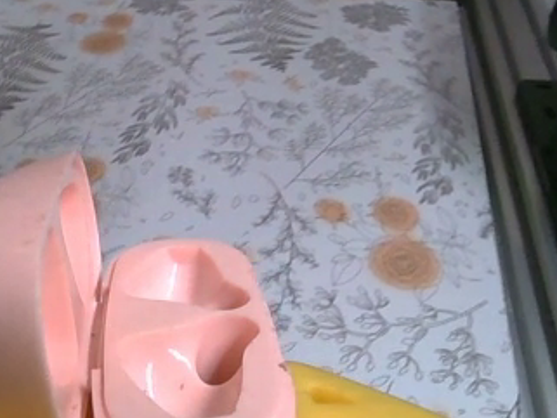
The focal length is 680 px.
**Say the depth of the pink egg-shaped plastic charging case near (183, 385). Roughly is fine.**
roughly 3in

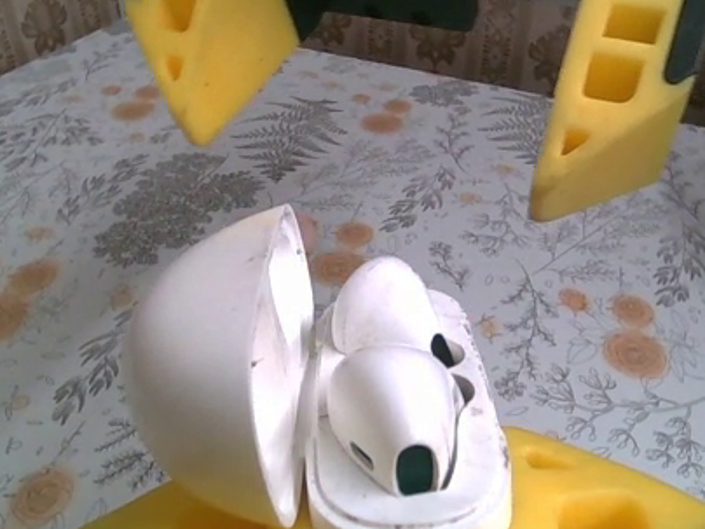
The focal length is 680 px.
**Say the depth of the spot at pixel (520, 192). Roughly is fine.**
roughly 22in

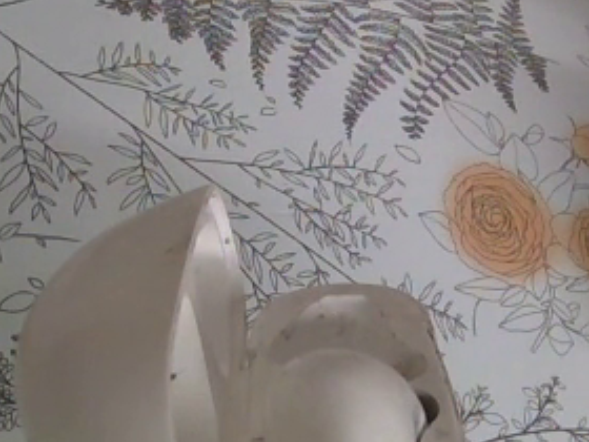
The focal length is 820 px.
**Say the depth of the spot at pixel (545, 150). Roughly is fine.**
roughly 11in

